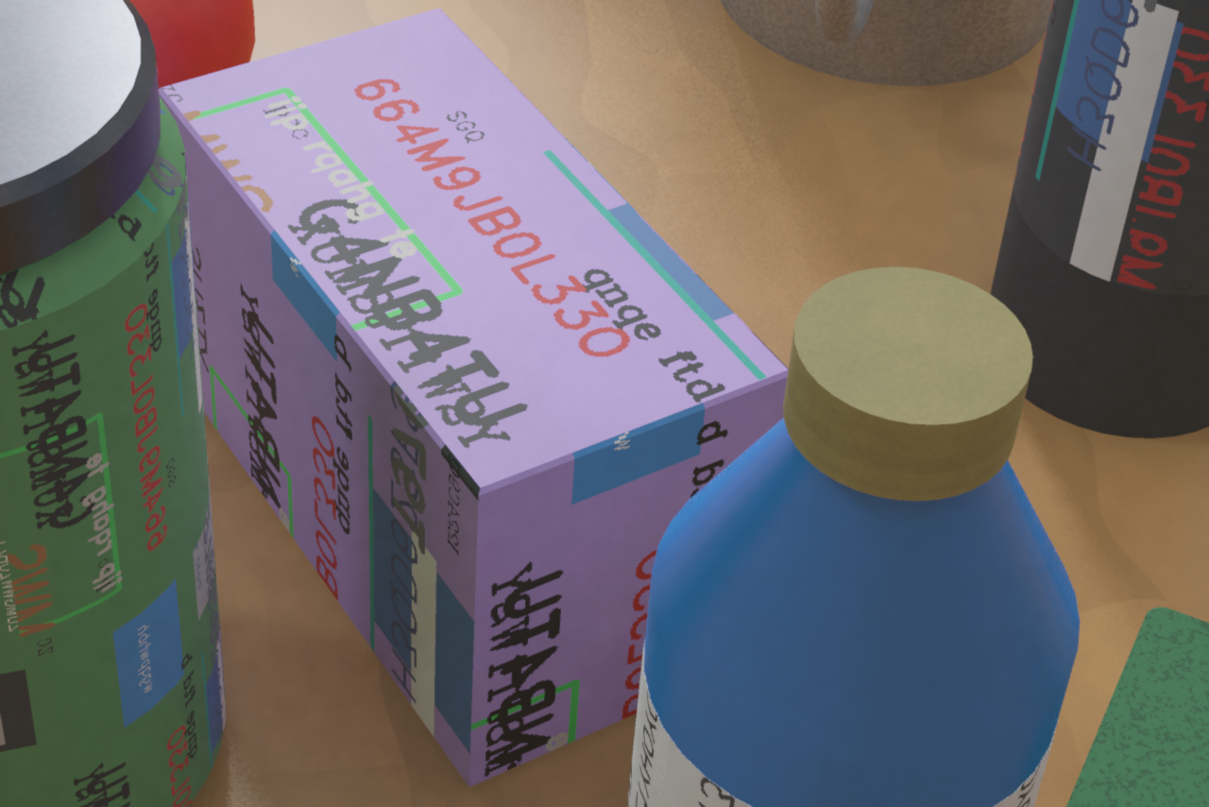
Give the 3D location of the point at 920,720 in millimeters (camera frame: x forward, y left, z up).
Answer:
(314, -41, -41)

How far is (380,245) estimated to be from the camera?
435 millimetres

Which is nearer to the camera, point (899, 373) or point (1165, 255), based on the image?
point (899, 373)

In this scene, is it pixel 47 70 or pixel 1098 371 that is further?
pixel 1098 371

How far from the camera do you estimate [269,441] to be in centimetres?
47.7

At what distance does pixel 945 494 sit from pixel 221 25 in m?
0.289

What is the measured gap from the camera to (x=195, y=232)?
1.559 feet

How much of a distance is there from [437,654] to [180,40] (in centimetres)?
17.5

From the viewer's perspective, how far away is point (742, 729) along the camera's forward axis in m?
0.320

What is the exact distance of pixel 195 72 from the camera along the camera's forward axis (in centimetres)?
54.2

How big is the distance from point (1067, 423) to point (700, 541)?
21.5 centimetres

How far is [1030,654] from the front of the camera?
1.052ft

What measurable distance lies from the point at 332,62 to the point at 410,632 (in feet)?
0.376

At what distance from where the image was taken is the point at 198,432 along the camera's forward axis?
1.274 ft

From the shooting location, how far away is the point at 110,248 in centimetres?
34.2

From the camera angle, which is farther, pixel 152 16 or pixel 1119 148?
pixel 152 16

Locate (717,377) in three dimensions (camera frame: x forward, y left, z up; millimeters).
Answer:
(414, -19, 4)

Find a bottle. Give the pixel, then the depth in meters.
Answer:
(864, 577), 0.310 meters
